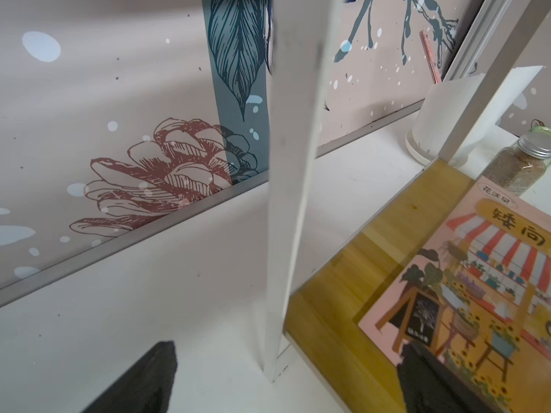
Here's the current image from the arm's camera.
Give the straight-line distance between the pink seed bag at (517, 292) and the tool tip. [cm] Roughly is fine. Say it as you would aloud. fifteen centimetres
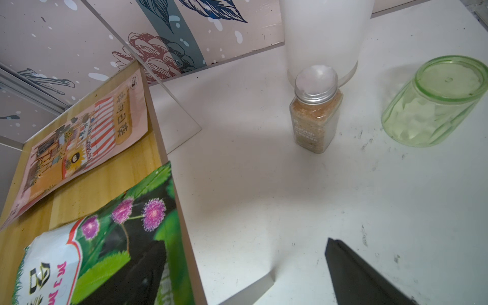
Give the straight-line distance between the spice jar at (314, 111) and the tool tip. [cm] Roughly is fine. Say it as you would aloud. fifteen centimetres
